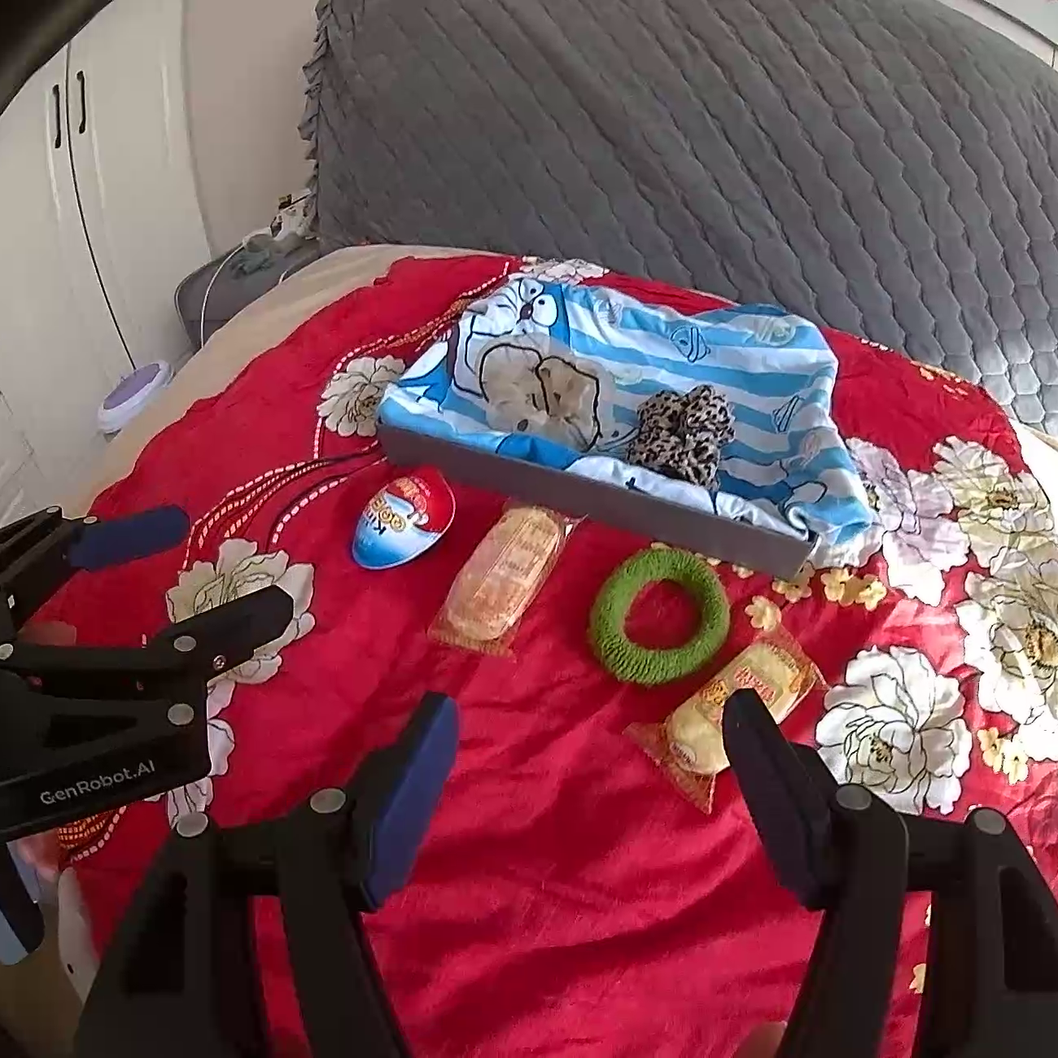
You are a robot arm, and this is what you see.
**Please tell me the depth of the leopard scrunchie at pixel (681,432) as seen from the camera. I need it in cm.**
32.1 cm.

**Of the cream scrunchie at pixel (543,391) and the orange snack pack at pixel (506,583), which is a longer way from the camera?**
The cream scrunchie.

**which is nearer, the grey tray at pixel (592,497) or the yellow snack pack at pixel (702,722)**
The yellow snack pack.

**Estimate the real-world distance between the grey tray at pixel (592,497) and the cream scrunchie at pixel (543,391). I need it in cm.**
10.2 cm.

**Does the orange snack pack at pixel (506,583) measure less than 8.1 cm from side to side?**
Yes.

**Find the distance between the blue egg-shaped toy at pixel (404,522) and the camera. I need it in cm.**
27.7 cm.

